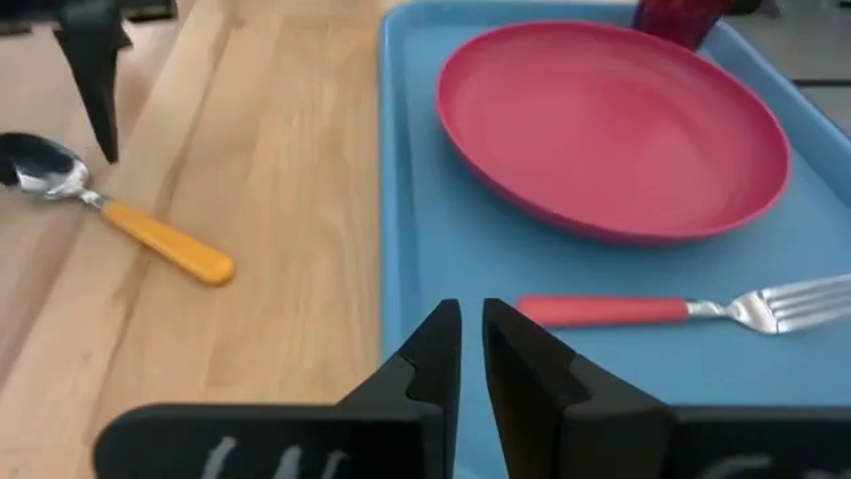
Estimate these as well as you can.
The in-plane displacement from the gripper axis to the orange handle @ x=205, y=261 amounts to 14cm left and 4cm down.
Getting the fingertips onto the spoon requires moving 25cm left, 0cm up and 17cm forward.
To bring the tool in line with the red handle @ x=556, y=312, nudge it right.
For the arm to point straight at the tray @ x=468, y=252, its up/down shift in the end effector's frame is 4cm down.
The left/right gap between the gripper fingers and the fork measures 19cm right.
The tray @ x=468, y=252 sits 16cm from the gripper's fingertips.
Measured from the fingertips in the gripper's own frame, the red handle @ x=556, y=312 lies 6cm right, 6cm down and 11cm forward.
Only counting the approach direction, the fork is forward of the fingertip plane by 12cm.
